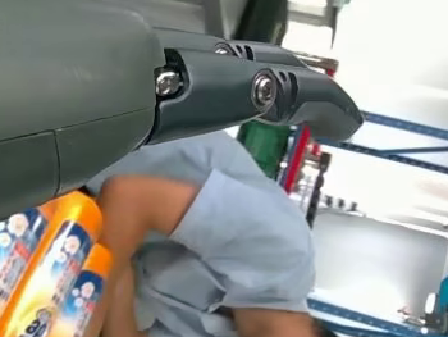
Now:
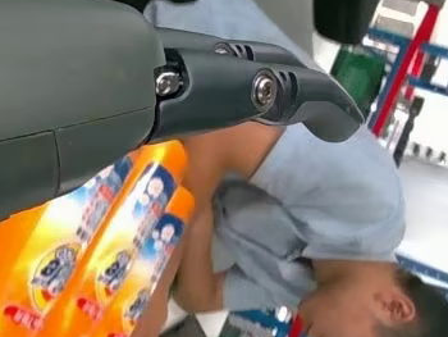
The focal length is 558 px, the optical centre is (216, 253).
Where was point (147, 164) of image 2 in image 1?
[63, 223]
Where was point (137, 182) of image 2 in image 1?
[53, 240]
